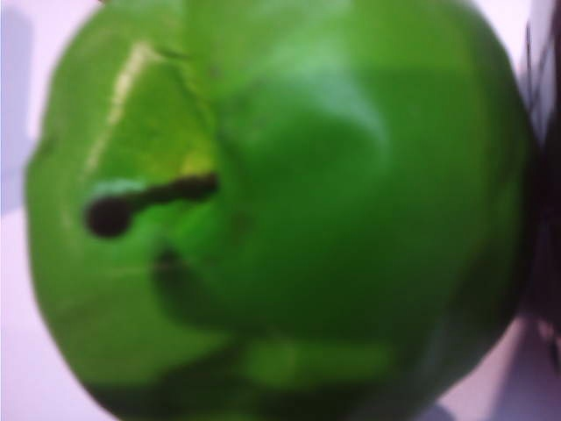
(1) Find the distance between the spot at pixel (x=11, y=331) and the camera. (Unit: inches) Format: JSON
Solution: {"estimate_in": 7.1}
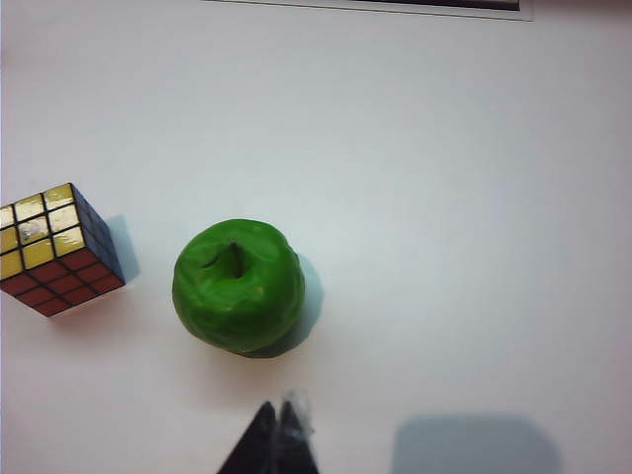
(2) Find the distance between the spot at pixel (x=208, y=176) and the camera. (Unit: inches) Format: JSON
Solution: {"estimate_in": 14.8}
